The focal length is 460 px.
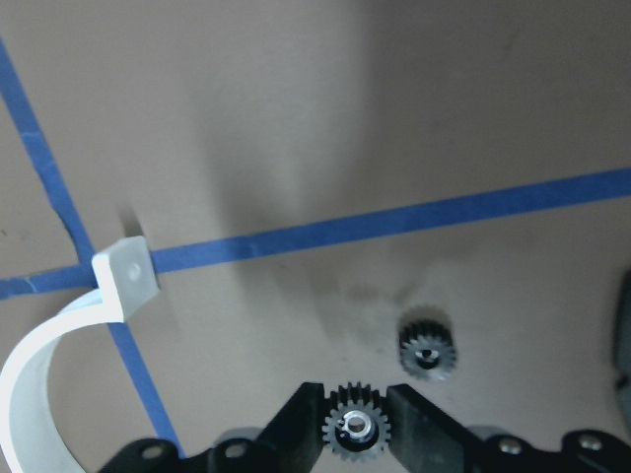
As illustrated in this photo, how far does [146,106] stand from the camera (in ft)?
0.521

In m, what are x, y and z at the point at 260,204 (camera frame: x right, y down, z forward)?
(-0.022, -0.011, 0.166)

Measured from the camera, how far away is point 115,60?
154 millimetres

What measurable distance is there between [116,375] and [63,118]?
11.4 centimetres

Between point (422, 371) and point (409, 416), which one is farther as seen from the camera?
point (422, 371)

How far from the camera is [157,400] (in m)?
0.208

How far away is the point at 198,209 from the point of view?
6.71 inches

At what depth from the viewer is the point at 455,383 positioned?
18.4cm

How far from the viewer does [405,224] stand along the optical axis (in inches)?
6.36

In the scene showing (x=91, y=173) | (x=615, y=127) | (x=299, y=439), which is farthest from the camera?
(x=91, y=173)

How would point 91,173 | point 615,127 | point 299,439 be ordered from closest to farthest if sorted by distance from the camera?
point 299,439 → point 615,127 → point 91,173

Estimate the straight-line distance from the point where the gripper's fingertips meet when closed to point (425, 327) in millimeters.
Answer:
40

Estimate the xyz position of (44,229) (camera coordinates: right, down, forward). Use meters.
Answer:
(-0.110, -0.003, 0.183)

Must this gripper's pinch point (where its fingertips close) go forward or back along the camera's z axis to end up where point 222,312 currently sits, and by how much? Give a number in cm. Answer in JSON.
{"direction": "forward", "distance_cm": 2.6}

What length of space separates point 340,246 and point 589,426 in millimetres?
125

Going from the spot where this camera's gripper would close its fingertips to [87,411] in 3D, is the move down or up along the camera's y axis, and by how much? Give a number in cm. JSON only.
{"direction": "down", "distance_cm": 2.6}

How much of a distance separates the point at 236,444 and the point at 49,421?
163mm

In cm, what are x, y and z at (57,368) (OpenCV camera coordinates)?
(-12.1, 6.1, 21.0)

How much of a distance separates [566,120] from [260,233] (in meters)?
0.109

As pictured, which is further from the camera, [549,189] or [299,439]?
[549,189]

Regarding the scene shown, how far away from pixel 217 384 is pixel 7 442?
0.097 metres

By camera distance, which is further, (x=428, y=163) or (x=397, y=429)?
(x=428, y=163)

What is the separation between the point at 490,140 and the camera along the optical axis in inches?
5.81

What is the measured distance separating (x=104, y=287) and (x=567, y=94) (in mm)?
166

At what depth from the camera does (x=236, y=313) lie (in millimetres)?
185

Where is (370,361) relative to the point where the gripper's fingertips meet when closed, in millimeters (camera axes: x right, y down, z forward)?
(9, -7, 25)

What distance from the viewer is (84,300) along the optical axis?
0.181 m
